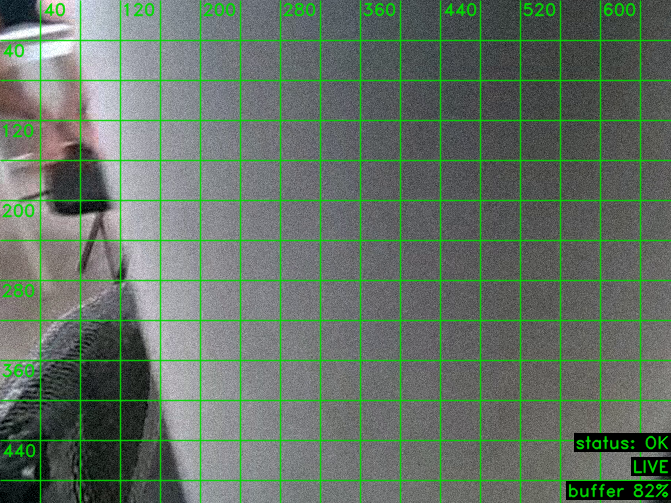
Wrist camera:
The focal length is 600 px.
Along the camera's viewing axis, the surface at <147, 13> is 1.6 inches out.
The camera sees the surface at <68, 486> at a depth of 2.4 inches.
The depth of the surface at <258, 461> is 2.2 inches.
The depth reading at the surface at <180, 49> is 1.7 inches.
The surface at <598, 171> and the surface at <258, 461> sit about 1.5 inches from each other.
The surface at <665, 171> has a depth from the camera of 1.8 inches.
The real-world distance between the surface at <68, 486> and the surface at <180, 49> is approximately 1.8 inches.
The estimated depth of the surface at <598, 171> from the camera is 1.7 inches.
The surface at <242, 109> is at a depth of 1.7 inches.
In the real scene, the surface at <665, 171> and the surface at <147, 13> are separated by 1.6 inches, point to point.
